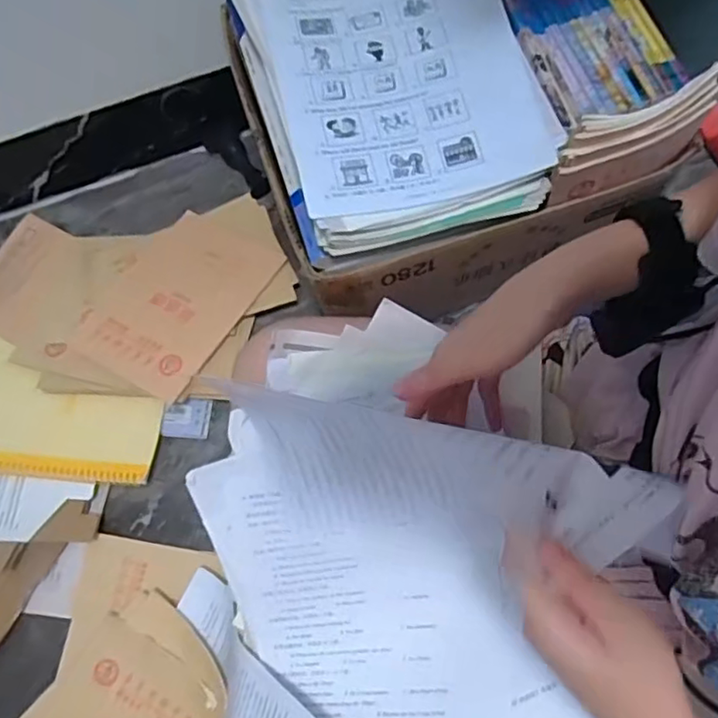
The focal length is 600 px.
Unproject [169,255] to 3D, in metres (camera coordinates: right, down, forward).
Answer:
(-0.211, -0.112, 0.709)

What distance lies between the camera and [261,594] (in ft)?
1.626

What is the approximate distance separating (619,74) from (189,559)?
60.8cm

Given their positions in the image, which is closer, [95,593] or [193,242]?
[95,593]

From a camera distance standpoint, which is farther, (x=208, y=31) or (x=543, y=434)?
(x=208, y=31)

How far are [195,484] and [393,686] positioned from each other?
0.748 feet

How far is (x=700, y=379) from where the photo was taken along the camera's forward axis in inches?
12.64

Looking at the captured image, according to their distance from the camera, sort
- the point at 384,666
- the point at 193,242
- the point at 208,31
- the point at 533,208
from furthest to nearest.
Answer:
the point at 208,31
the point at 193,242
the point at 533,208
the point at 384,666

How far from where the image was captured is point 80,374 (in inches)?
26.11

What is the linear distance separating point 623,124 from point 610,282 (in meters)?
0.184

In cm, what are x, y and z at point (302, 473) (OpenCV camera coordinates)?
(-4.3, 9.3, 47.5)

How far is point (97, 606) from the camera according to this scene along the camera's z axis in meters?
0.598

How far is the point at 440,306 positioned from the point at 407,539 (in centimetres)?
28.3

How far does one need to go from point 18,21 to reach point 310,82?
0.468 m

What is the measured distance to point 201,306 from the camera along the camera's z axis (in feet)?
2.216

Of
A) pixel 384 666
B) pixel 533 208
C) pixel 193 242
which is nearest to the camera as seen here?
pixel 384 666

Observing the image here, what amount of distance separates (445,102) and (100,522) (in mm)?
525

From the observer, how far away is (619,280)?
14.18 inches

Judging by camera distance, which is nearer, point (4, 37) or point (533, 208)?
point (533, 208)

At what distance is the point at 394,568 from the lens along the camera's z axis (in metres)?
0.475

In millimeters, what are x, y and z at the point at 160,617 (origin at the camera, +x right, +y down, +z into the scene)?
(-194, 258, 588)

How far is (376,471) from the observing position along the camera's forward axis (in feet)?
1.509

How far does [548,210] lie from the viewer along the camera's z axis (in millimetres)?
527
